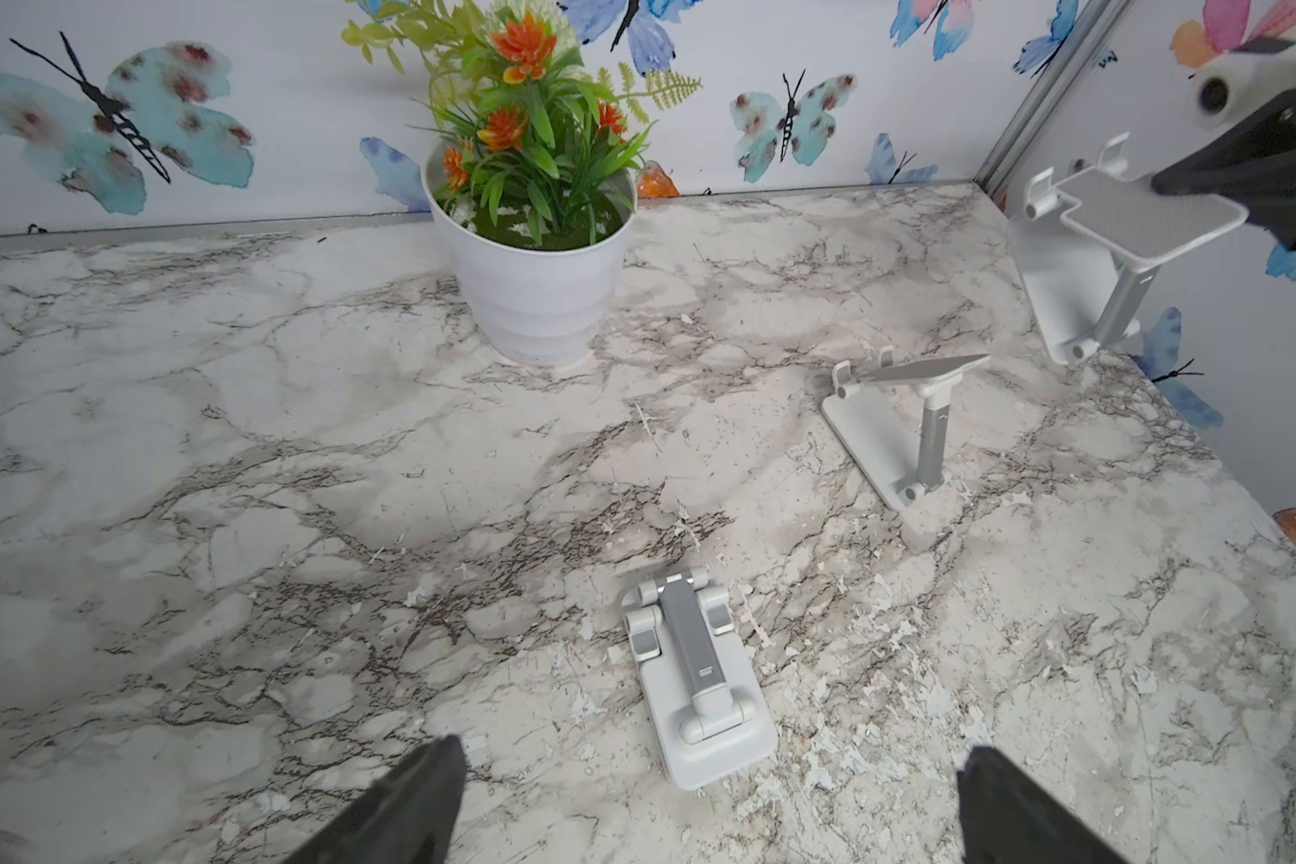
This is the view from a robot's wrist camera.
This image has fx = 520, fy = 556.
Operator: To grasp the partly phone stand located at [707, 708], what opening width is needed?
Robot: around 6.5 centimetres
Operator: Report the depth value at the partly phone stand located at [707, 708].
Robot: around 28.6 centimetres
